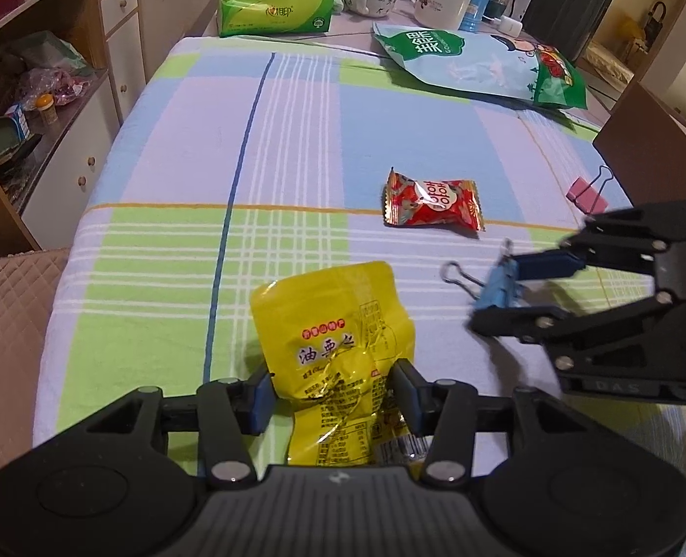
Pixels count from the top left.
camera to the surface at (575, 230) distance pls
0.275 meters

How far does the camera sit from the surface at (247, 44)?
0.334 meters

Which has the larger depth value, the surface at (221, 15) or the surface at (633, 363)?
The surface at (221, 15)

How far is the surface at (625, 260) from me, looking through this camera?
0.163 meters

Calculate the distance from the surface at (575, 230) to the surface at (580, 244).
0.117 meters

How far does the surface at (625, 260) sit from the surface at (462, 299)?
0.104 meters

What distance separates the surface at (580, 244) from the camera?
0.181 meters

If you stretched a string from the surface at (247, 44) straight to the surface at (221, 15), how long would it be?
0.058 meters

